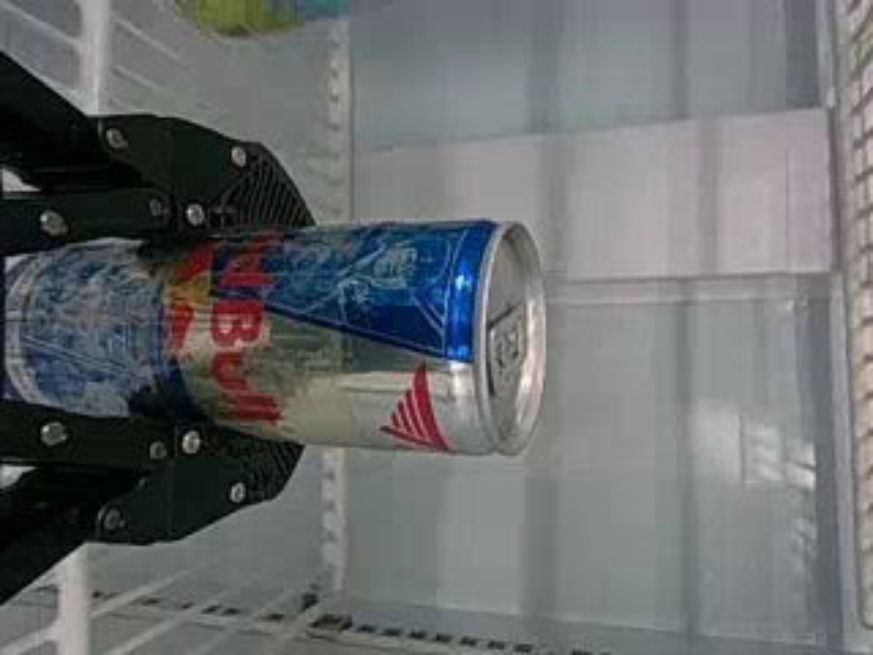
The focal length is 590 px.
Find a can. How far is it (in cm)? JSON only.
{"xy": [353, 334], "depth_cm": 12.3}
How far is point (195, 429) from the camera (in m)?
0.13
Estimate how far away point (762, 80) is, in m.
0.32
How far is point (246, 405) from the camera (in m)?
0.13
